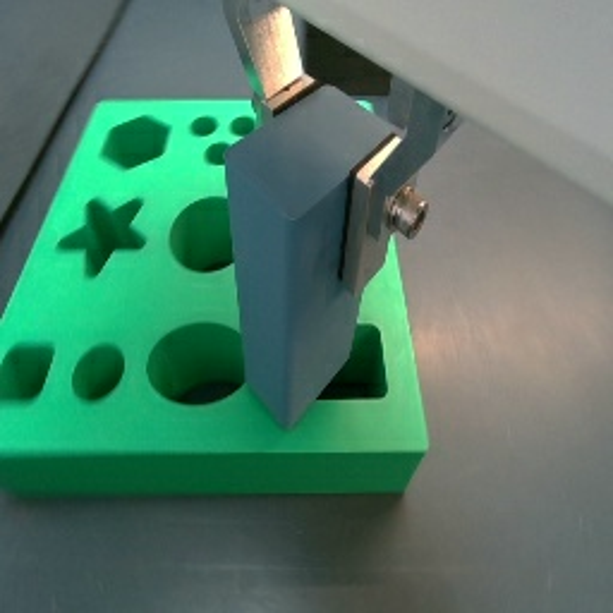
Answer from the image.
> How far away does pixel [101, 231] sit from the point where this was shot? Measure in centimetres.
26
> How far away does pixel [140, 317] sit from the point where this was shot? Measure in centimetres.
21
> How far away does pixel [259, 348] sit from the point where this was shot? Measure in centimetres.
15
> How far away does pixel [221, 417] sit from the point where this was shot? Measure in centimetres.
18
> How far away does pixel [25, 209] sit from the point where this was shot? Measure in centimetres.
32
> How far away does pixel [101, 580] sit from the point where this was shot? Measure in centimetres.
19
